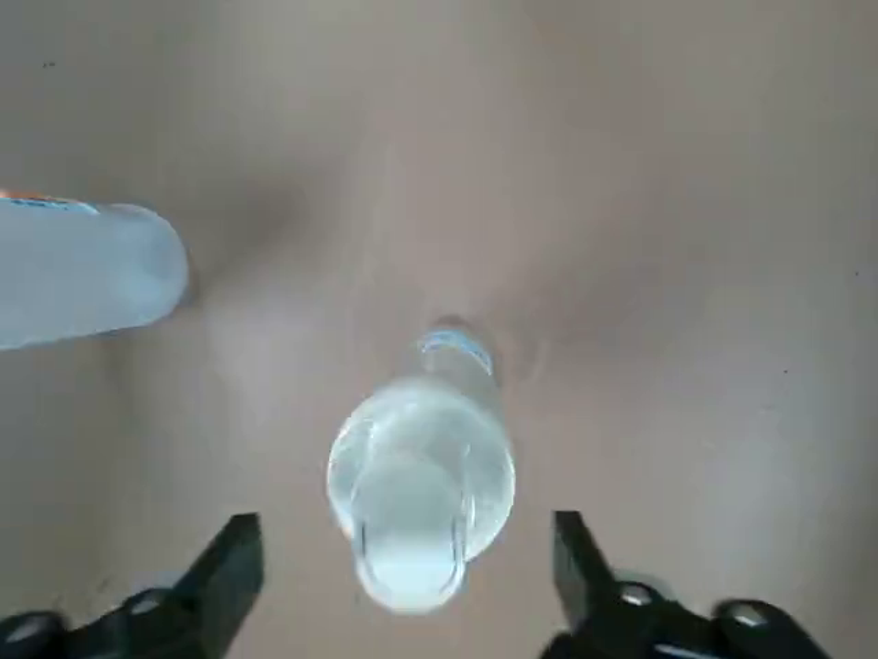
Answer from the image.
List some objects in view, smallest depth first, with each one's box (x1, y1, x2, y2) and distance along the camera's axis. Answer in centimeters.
white plastic bottle: [328, 328, 514, 614]; 16.1 cm
white plastic bottle: [0, 192, 188, 349]; 27.2 cm

